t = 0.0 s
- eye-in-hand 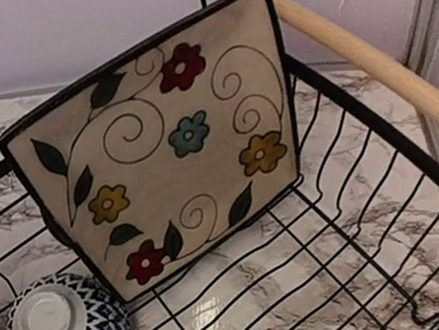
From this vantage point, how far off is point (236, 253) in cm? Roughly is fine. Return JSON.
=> {"answer_cm": 42}
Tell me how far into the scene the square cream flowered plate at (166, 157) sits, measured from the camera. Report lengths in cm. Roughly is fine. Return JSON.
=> {"answer_cm": 33}
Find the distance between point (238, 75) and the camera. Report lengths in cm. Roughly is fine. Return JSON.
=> {"answer_cm": 32}
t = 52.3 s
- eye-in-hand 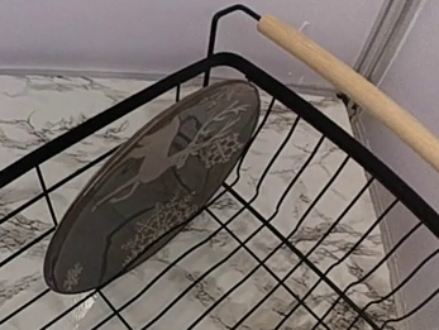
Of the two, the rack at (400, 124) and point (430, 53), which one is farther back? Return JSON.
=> {"answer": "point (430, 53)"}
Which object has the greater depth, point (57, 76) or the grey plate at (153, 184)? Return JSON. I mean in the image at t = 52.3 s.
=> {"answer": "point (57, 76)"}
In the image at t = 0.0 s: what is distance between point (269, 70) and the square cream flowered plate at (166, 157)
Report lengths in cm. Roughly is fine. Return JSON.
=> {"answer_cm": 10}
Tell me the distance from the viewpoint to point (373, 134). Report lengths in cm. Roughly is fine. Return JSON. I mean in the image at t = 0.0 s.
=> {"answer_cm": 49}
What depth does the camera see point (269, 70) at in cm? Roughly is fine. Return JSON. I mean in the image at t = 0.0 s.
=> {"answer_cm": 33}
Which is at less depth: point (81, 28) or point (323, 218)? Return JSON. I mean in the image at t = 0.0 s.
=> {"answer": "point (323, 218)"}
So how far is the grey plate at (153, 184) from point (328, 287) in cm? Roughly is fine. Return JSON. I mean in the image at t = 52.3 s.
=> {"answer_cm": 23}
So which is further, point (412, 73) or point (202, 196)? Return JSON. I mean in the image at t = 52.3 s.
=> {"answer": "point (412, 73)"}
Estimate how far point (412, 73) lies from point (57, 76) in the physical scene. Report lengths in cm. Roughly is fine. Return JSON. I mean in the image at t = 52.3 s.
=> {"answer_cm": 45}
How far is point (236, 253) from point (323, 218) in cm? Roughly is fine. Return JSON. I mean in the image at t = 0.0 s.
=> {"answer_cm": 9}
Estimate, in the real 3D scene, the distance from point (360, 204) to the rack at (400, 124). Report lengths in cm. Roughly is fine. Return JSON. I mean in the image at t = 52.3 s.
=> {"answer_cm": 22}
